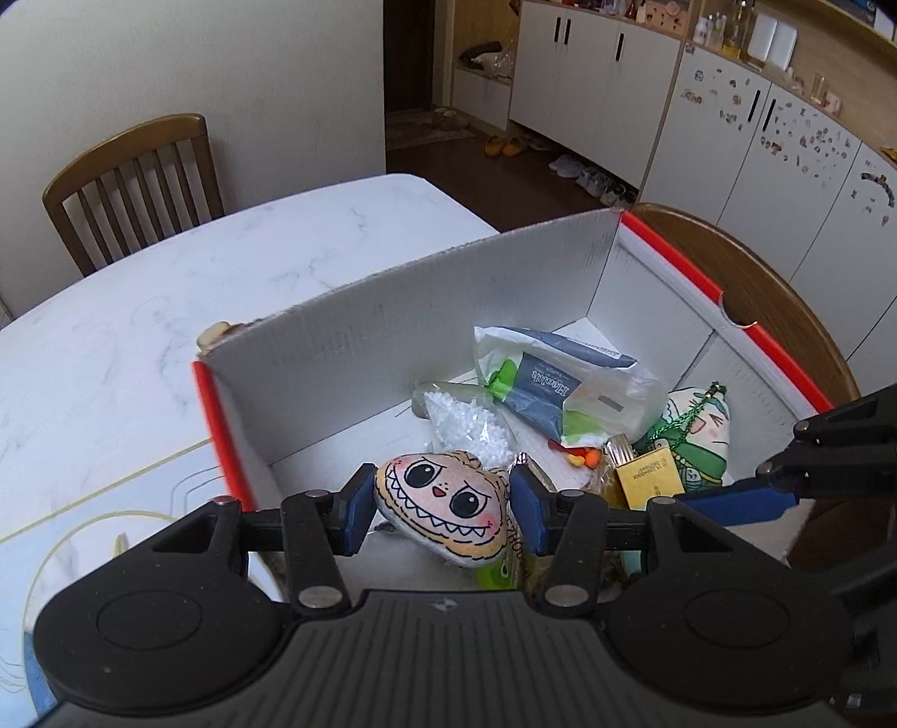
I'm wondering whether the plush face charm at pixel (443, 502) is less wide than 20 millimetres. Yes or no? no
